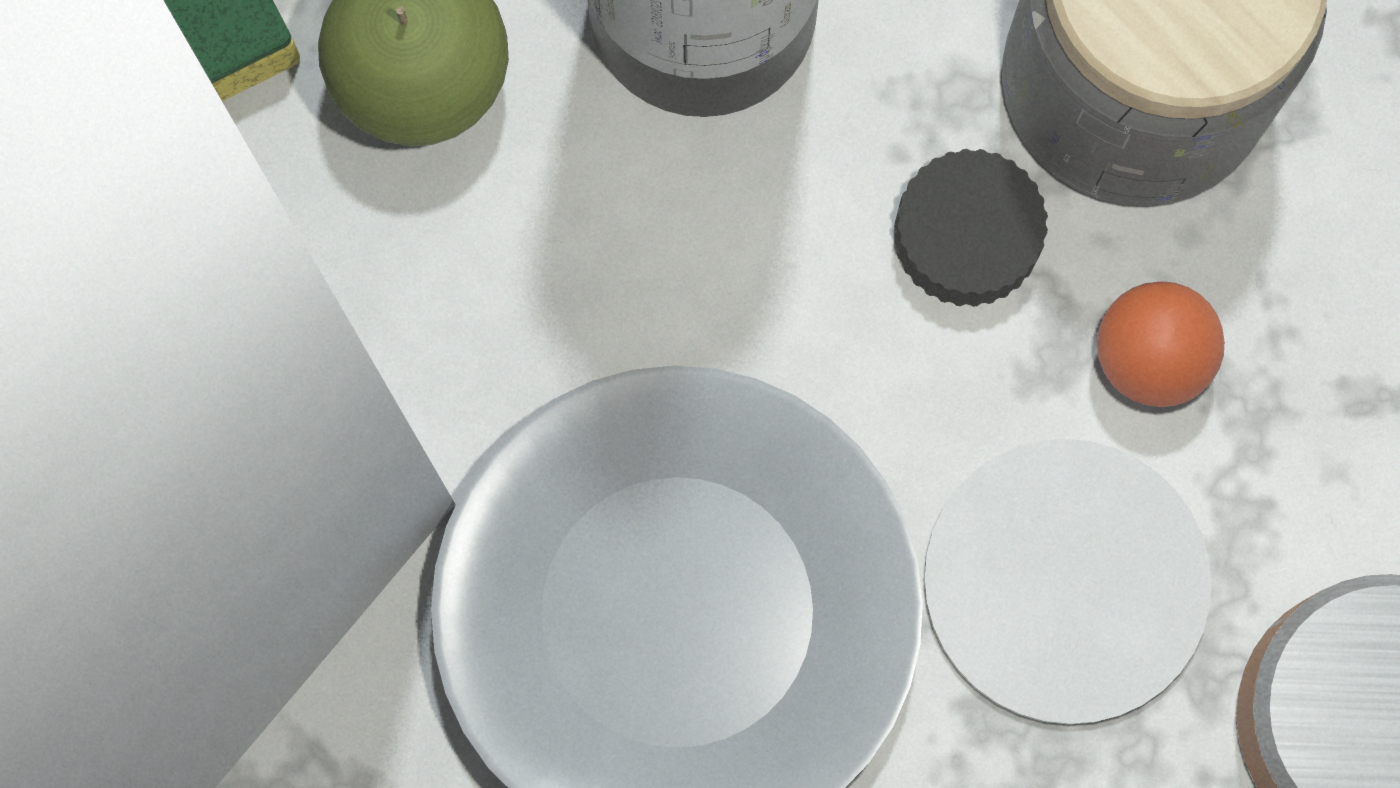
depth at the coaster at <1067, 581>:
0.832 metres
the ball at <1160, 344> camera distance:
0.811 metres
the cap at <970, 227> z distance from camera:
0.841 metres
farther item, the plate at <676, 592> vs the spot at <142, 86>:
the plate at <676, 592>
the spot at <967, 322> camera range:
0.853 metres
